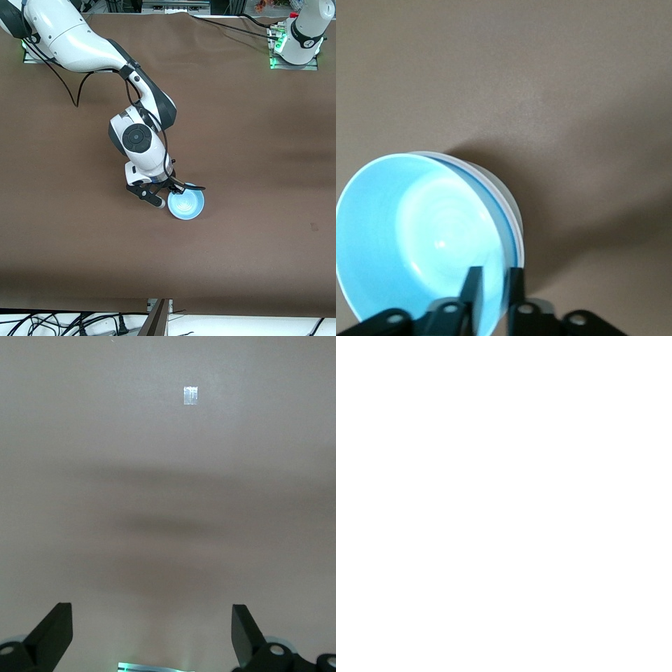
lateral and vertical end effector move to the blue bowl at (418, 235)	Left 5.8 cm, up 0.9 cm
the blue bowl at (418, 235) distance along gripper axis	5.7 cm
